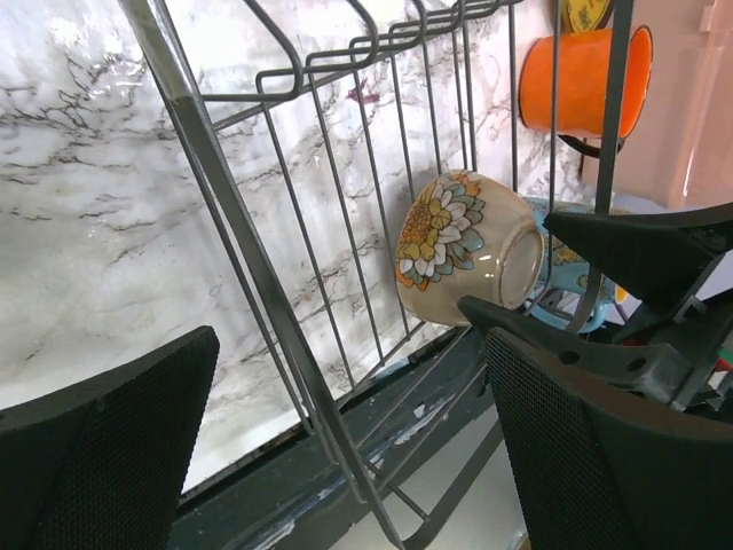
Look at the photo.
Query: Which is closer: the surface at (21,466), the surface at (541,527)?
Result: surface at (21,466)
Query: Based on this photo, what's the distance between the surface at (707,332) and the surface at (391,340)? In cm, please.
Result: 22.0
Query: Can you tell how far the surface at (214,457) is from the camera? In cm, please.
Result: 26.1
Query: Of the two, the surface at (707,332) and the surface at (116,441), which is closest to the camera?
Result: surface at (116,441)
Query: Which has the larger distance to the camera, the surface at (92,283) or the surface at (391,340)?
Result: surface at (391,340)
